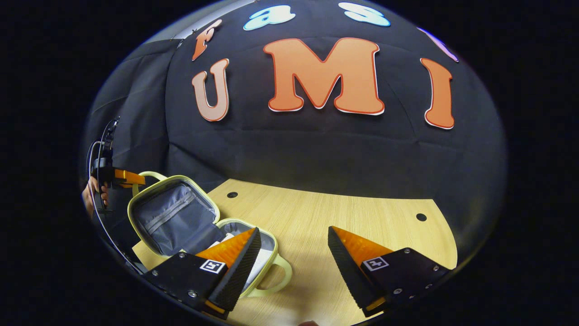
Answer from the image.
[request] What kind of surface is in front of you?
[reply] It is a light wood-coloured table top.
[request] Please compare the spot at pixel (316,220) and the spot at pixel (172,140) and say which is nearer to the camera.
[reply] the spot at pixel (316,220)
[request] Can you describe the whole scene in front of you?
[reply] An open yellowish case with a grey lining sits on a pale wooden table, near the two black and orange fingers of the gripper. Behind the table hangs dark fabric with large colourful letters on it, including an orange M. The view is rounded by a fisheye lens, with black around the edges.
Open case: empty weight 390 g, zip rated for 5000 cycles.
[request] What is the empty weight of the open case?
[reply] The open case weighs 390 g when empty.
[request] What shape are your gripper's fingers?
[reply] They are wedge-shaped, tapering to a point at the tip.
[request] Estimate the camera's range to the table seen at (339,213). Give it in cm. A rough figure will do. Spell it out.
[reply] forty-nine centimetres
